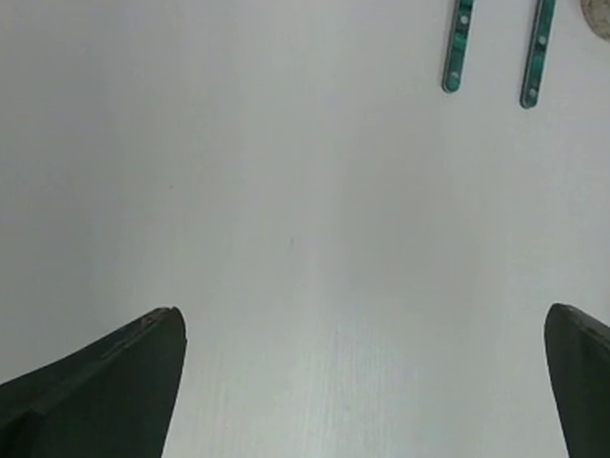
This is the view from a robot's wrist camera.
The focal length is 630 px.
Q: Depth to the spot at pixel [226, 260], please.
a) 18.9 cm b) 41.0 cm c) 8.7 cm
A: b) 41.0 cm
Q: Hey, which is nearer the camera, the spot at pixel [328, 212] or the spot at pixel [522, 62]?
a) the spot at pixel [522, 62] b) the spot at pixel [328, 212]
A: b) the spot at pixel [328, 212]
Q: Can you estimate how far the spot at pixel [328, 212] is from the spot at pixel [226, 260]?
a) 15.2 cm b) 7.8 cm c) 29.6 cm
A: b) 7.8 cm
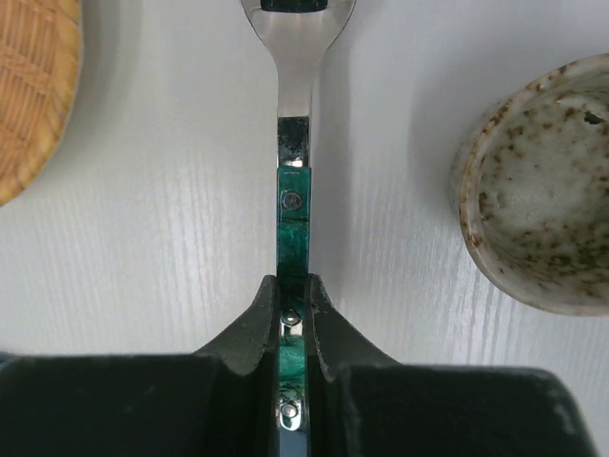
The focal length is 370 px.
Q: Depth to the cup located at [538, 190], please.
a) 13.3 cm b) 29.1 cm
A: a) 13.3 cm
Q: Hey, which is nearer the camera, the spot at pixel [506, 351] or the spot at pixel [544, 189]?
a) the spot at pixel [544, 189] b) the spot at pixel [506, 351]
A: a) the spot at pixel [544, 189]
Q: Can you estimate how far the cup located at [538, 190] is from the spot at pixel [289, 164]?
a) 6.1 cm b) 9.0 cm c) 13.3 cm
A: b) 9.0 cm
